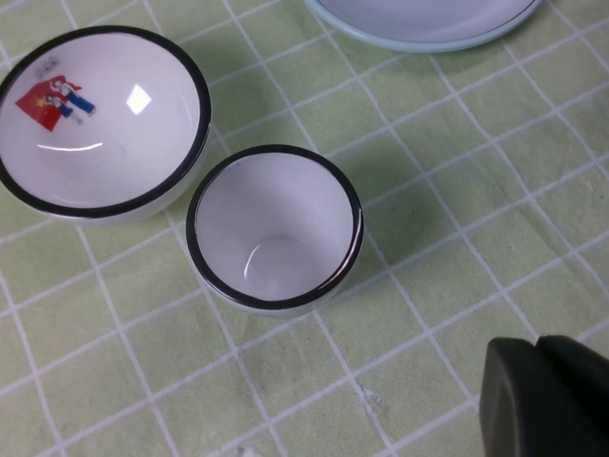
sensor-to-point <510, 218> distance: 0.33 metres
point <307, 21> camera depth: 0.38 metres
Euclidean distance point <307, 21> to point <525, 290>: 0.22 metres
lens-to-point <549, 280> distance: 0.32 metres
point <396, 270> distance from point <510, 218>: 0.07 metres
sensor-to-point <133, 21> distance: 0.38 metres
Distance (point <272, 242>, point <133, 21>): 0.18 metres
distance camera to point <525, 290>: 0.32 metres
